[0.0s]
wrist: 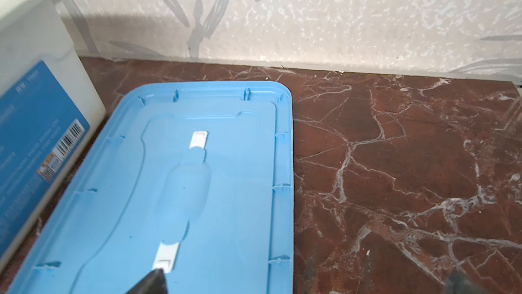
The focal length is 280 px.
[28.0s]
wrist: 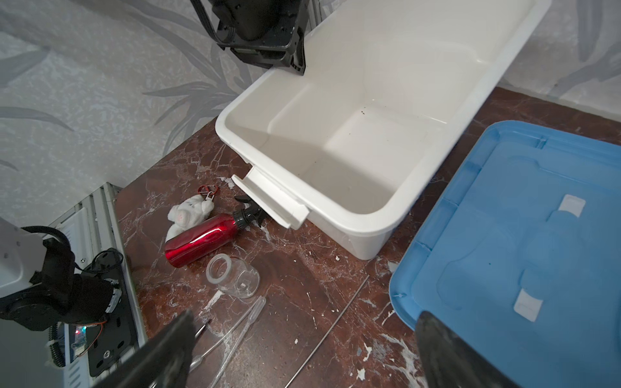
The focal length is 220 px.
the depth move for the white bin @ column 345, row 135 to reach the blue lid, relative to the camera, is closer
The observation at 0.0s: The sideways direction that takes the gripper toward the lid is left.
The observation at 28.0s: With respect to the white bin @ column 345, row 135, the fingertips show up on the left side of the frame.
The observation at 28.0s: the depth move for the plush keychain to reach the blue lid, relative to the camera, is closer
